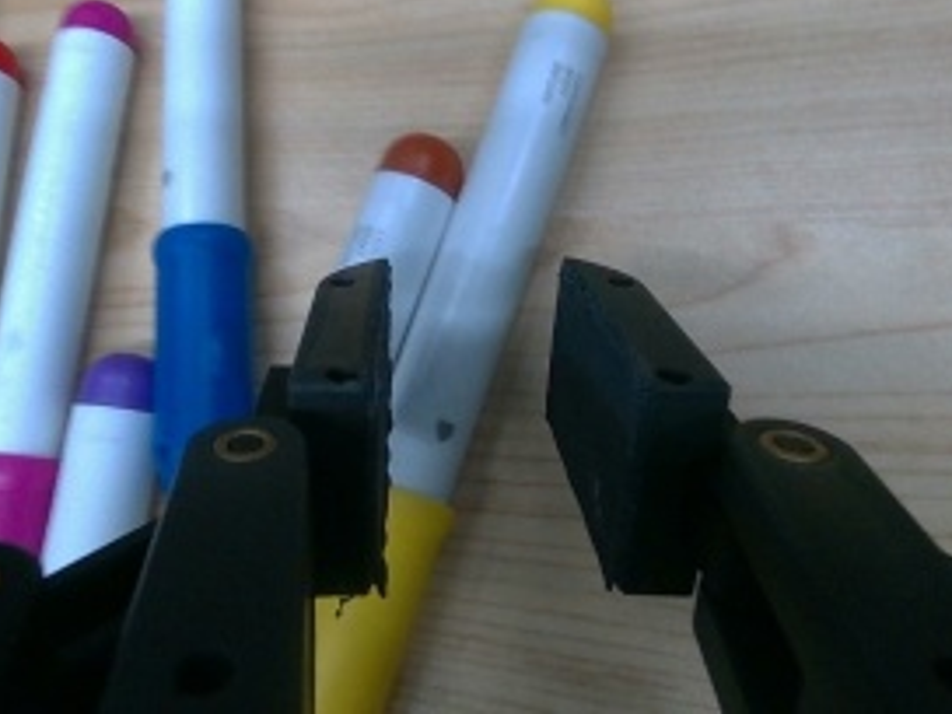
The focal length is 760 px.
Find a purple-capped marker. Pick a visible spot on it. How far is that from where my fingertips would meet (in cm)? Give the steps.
Where the fingertips would meet: pixel (457, 337), depth ≈ 11.2 cm
Purple-capped marker: pixel (106, 477), depth ≈ 12.1 cm
Ahead = object depth - fingertip depth = 12.1 - 11.2 = 0.9 cm
Right of the fingertips ≈ -5.5 cm
Down from the fingertips ≈ 2.3 cm
Total distance = sqrt(ahead^2 + right^2 + down^2) = sqrt(0.9^2 + (-5.5)^2 + 2.3^2) = 6.0 cm
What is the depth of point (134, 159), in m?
0.153
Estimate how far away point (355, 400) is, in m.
0.074
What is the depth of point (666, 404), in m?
0.070
